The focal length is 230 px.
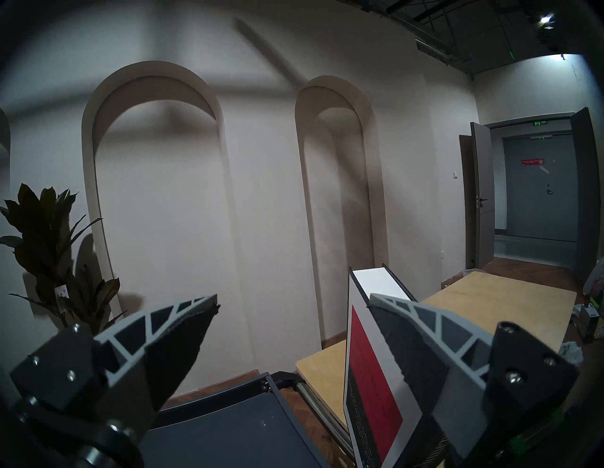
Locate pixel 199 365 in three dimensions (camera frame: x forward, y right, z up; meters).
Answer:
(1.545, -0.714, -0.956)

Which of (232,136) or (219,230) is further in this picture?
(219,230)

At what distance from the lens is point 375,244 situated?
217.2 centimetres

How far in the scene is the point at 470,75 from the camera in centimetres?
320.2

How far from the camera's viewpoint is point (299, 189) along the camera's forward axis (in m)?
1.598

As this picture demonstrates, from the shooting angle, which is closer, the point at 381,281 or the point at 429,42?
the point at 381,281

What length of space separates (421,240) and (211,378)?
7.404 ft

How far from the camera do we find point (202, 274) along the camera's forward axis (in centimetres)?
152.0

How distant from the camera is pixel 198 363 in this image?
5.056 ft

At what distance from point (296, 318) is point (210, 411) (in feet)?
4.018

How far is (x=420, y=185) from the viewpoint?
2.208 metres

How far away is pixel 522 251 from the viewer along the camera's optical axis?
12.483ft

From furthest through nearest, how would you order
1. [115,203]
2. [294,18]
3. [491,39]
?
[491,39] > [294,18] > [115,203]

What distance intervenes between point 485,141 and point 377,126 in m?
2.403

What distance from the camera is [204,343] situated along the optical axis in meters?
1.554

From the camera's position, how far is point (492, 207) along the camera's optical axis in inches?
123.47

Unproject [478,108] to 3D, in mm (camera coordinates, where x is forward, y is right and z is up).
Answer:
(3266, 3028, 2077)

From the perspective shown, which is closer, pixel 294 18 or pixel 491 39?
pixel 294 18

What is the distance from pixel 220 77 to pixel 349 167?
1246 mm

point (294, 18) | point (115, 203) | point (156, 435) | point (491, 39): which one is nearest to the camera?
point (156, 435)

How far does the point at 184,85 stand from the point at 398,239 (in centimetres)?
210.5

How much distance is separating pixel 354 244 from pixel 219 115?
151.2 centimetres

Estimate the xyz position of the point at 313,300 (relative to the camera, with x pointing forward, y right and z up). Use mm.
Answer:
(1708, 115, -508)
